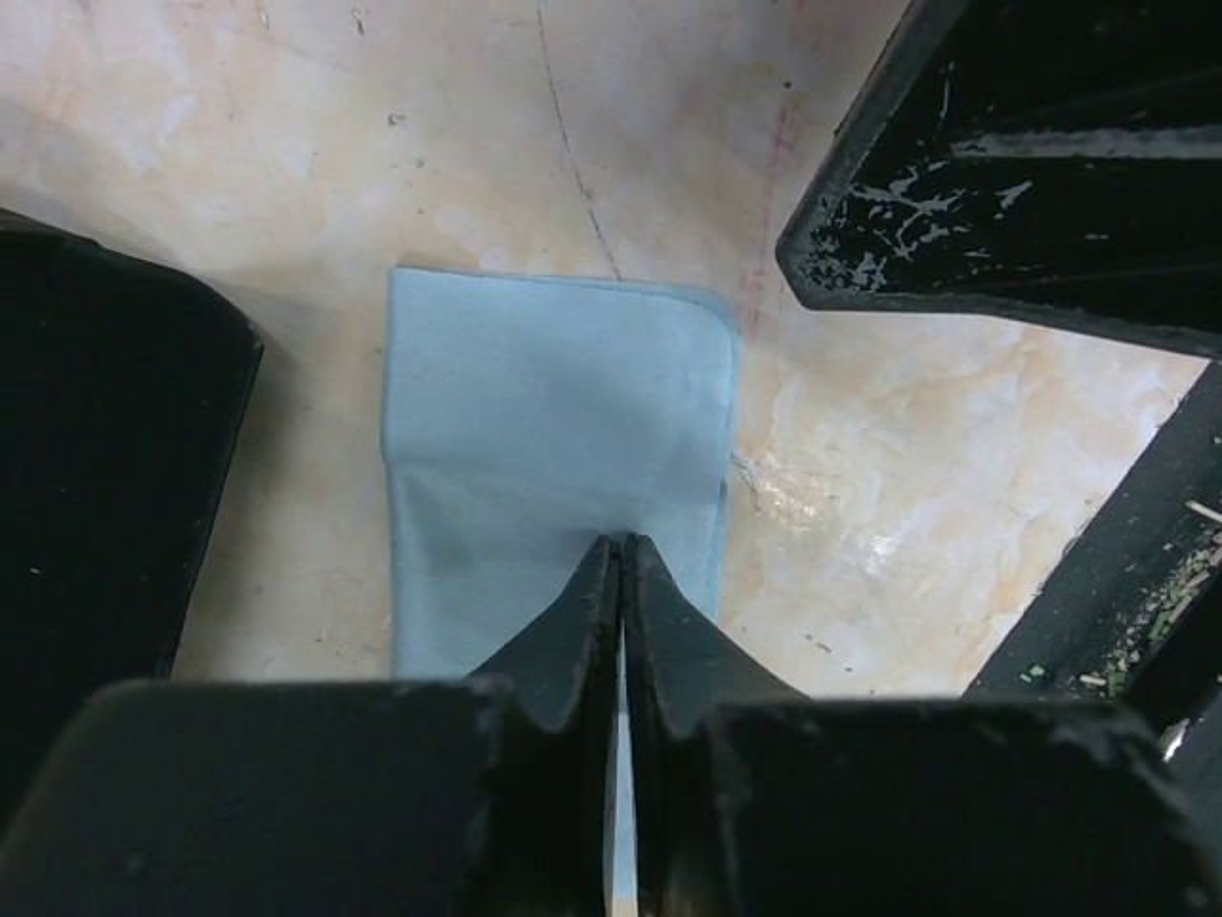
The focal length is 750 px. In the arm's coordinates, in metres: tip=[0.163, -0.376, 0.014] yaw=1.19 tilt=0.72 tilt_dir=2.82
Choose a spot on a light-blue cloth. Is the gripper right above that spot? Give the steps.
Light-blue cloth: at (558, 409)
Going straight down, the gripper lands at: (626, 551)
Gap right in the picture ~ -0.013 m
Gap up in the picture ~ 0.029 m
Picture right, in the arm's axes = (cos(yaw), sin(yaw)) = (cos(1.19), sin(1.19)) = (0.372, 0.928)
Picture up, in the arm's axes = (-sin(yaw), cos(yaw)) = (-0.928, 0.372)
Move = gap right * picture right + gap up * picture up = -0.013 * (0.372, 0.928) + 0.029 * (-0.928, 0.372) = (-0.032, -0.001) m
Goal = tip + move = (0.163, -0.376) + (-0.032, -0.001) = (0.131, -0.377) m
Distance to move = sqrt((-0.032)**2 + (-0.001)**2) = 0.032 m
Lined up (within 0.02 m)? 0.032 >= 0.02, so no
